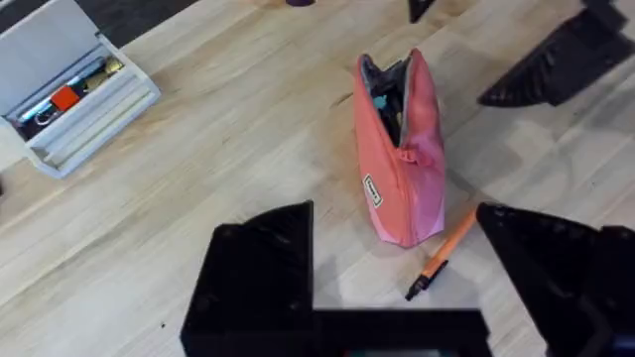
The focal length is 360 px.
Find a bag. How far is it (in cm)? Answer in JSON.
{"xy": [398, 130], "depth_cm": 42.2}
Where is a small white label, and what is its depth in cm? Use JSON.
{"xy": [373, 193], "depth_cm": 40.6}
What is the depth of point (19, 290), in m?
0.442
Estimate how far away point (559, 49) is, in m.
0.243
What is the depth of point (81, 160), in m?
0.501
